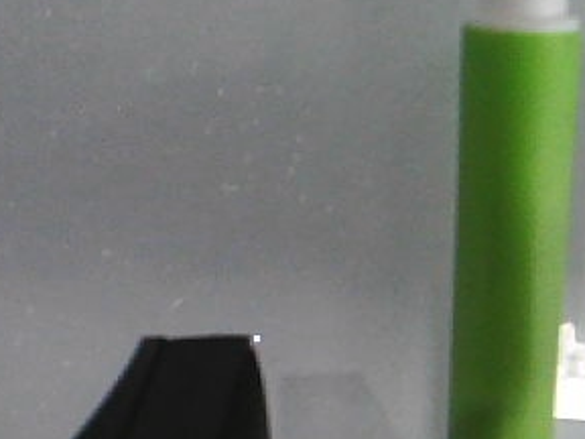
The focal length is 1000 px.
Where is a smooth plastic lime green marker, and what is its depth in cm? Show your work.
Location: (523, 33)
Opposite edges: (454, 318), (560, 322)
Apparent size = sqrt((560 - 454)^2 + (322 - 318)^2) = 106 px
Physical size: about 1.5 cm
Distance = focal length * physical size / apparent size = 1000 * 1.5 / 106 = 14.2 cm
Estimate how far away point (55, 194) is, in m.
0.149
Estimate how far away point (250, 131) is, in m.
0.148
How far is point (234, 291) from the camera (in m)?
0.152
